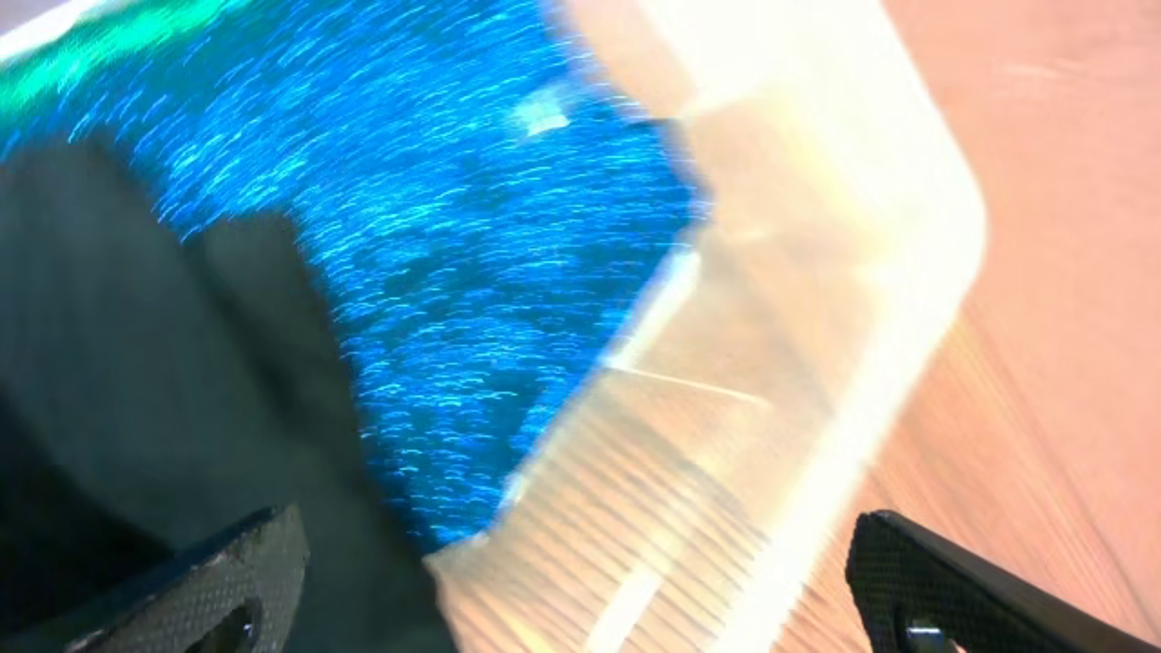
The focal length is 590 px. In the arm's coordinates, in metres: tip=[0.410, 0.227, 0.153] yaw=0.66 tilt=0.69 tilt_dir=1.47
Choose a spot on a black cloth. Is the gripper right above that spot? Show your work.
Black cloth: at (178, 423)
Going straight down, the gripper lands at: (381, 430)
Gap right in the image ≈ -0.066 m
Gap up in the image ≈ 0.005 m
Image right, in the arm's axes = (cos(yaw), sin(yaw)) = (cos(0.66), sin(0.66)) = (0.790, 0.613)
Image up, in the arm's axes = (-sin(yaw), cos(yaw)) = (-0.613, 0.790)
Move = gap right × image right + gap up × image up = -0.066 × (0.790, 0.613) + 0.005 × (-0.613, 0.790) = (-0.055, -0.037) m
New position = tip + move = (0.410, 0.227) + (-0.055, -0.037) = (0.355, 0.190) m
Length of the move = √((-0.055)² + (-0.037)²) = 0.066 m
Lined up (within 0.02 m)? 0.066 ≥ 0.02, so no
